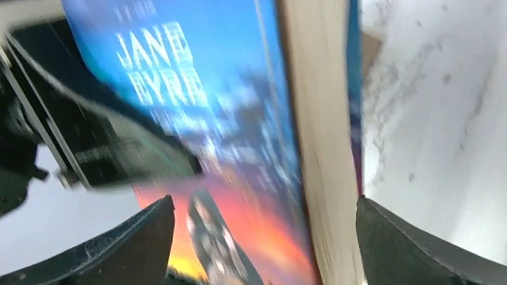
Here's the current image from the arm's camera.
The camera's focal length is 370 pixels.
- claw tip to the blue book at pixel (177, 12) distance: 8.2 cm
